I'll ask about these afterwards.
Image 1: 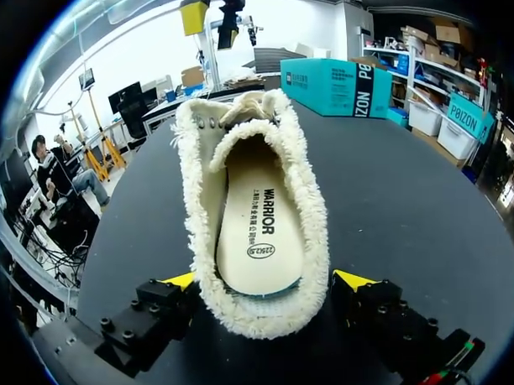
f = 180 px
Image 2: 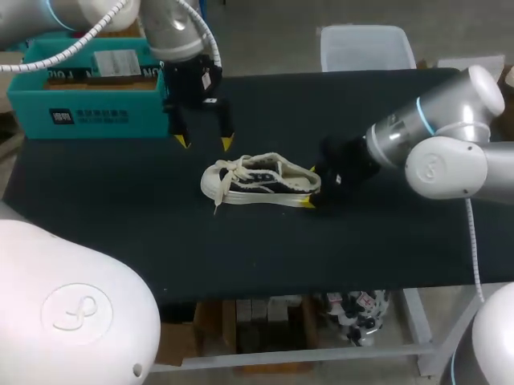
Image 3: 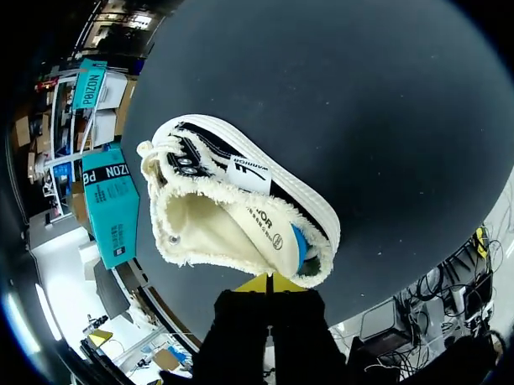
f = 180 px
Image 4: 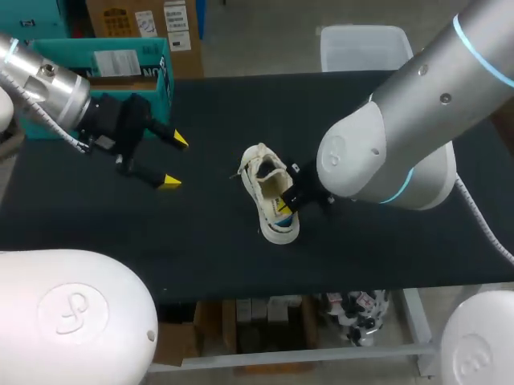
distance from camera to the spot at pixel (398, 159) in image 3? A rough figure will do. 112 millimeters
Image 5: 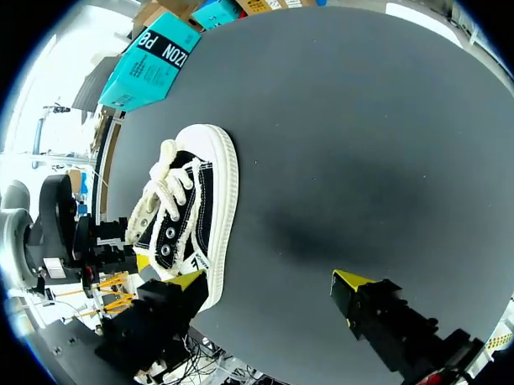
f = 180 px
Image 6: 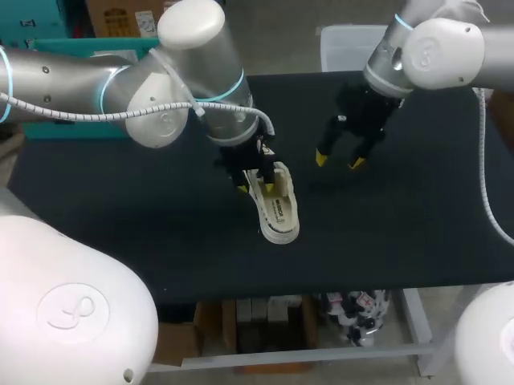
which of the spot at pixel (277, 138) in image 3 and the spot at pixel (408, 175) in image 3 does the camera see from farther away the spot at pixel (277, 138) in image 3
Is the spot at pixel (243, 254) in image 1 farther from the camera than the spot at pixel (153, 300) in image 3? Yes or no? no
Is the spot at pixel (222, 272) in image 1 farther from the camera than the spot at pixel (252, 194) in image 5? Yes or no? no
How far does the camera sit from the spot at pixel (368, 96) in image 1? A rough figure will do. 329 millimeters
